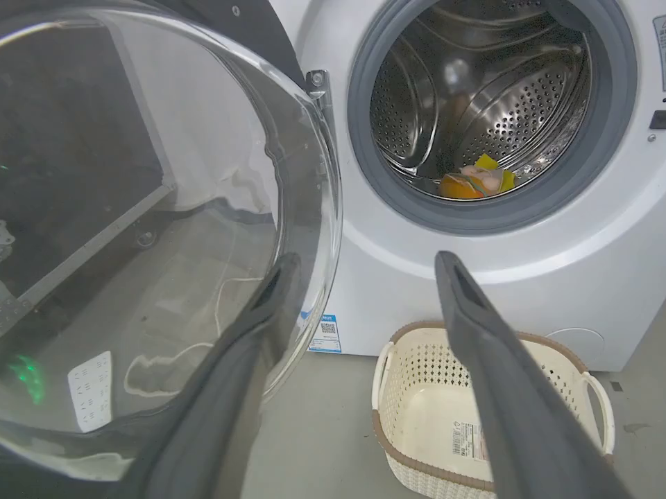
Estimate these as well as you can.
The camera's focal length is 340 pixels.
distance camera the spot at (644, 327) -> 494 millimeters
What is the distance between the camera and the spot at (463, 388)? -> 619 millimeters
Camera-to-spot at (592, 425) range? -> 406 millimeters
